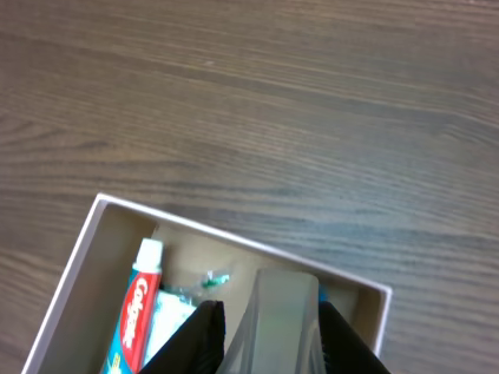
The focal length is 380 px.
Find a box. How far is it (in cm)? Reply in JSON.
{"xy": [71, 343], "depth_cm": 25.4}
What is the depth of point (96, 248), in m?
0.25
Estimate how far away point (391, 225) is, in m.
0.32
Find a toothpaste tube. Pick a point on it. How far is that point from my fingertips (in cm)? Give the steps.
Where the fingertips would meet: pixel (260, 324), depth ≈ 9.5 cm
Toothpaste tube: pixel (126, 354), depth ≈ 26.9 cm
Forward = object depth - fingertip depth = 26.9 - 9.5 = 17.4 cm
Right of the fingertips ≈ -9.5 cm
Down from the fingertips ≈ 8.6 cm
Total distance = √(forward² + right² + down²) = √(17.4² + (-9.5)² + 8.6²) = 21.6 cm
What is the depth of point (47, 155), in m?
0.36
